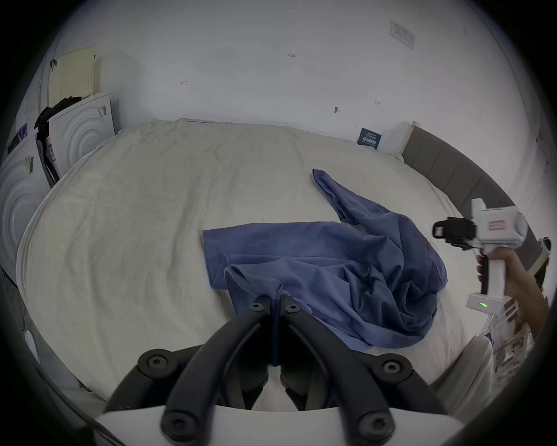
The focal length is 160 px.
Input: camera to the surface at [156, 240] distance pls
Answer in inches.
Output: Maybe 8.7 in.
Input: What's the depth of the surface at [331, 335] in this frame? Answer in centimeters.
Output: About 6.1 cm from the camera.
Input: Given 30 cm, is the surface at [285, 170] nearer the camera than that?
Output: nope
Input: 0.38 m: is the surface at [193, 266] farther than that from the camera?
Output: nope
